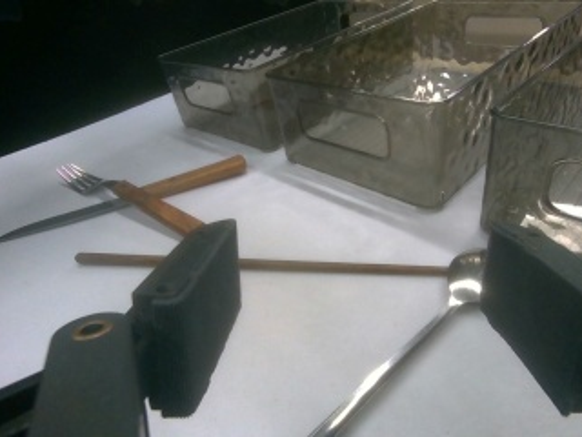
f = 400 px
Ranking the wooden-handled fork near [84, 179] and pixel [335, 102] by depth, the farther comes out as the wooden-handled fork near [84, 179].
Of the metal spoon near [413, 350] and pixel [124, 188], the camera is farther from pixel [124, 188].
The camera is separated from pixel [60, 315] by 24.8 cm.
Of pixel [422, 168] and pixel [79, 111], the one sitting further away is pixel [79, 111].
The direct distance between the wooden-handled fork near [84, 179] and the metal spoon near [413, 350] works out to 34.2 cm.
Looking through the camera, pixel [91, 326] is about 6.8 cm away.
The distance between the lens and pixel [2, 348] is 23.6 cm.
